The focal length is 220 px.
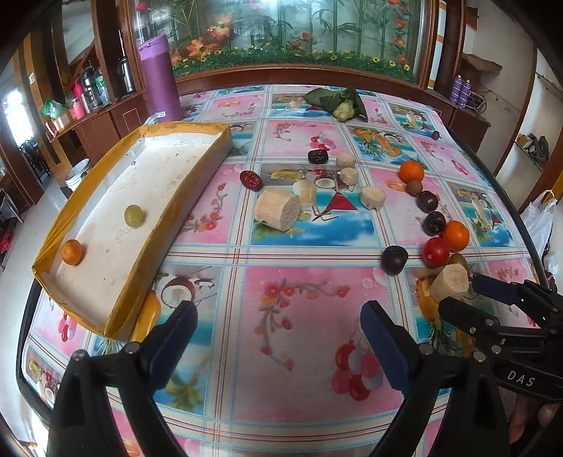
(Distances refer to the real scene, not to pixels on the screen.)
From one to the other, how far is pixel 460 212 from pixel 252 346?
31.1 cm

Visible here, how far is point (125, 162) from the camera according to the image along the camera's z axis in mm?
274

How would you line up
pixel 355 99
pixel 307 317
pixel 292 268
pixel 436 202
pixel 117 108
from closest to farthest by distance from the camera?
pixel 307 317, pixel 292 268, pixel 436 202, pixel 355 99, pixel 117 108

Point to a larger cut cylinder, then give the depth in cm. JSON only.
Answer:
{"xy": [278, 210], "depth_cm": 18.3}

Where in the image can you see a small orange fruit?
(72, 251)

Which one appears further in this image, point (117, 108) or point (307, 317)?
point (117, 108)

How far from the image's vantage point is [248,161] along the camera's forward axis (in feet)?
0.89

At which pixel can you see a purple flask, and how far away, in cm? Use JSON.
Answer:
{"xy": [160, 77], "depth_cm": 29.4}

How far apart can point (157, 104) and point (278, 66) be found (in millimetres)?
900

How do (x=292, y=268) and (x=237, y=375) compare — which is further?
(x=292, y=268)

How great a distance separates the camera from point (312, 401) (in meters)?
0.12

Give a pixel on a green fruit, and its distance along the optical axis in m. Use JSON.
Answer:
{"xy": [134, 215], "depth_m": 0.200}

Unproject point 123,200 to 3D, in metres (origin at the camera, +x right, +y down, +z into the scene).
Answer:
(-0.214, -0.058, 0.240)

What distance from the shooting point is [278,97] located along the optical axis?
0.42m

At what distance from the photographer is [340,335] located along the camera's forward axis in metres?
0.15

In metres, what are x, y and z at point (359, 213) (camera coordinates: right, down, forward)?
(0.086, -0.030, 0.217)

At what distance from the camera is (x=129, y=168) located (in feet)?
0.92

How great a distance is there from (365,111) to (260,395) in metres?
0.46

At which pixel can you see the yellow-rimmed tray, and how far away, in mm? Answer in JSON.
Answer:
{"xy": [183, 183], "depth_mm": 189}

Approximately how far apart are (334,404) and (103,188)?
1.269 feet

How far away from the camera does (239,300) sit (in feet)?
0.54

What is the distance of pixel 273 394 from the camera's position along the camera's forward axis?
4.79 inches
